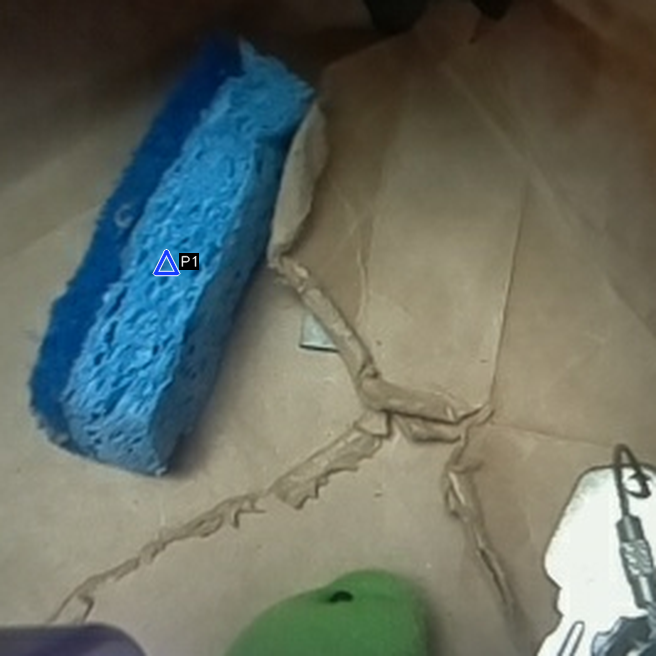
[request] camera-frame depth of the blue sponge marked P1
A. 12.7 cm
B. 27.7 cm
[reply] A.
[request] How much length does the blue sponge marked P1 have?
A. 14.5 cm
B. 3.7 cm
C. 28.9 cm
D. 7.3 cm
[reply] D.
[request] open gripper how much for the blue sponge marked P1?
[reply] 2.9 cm
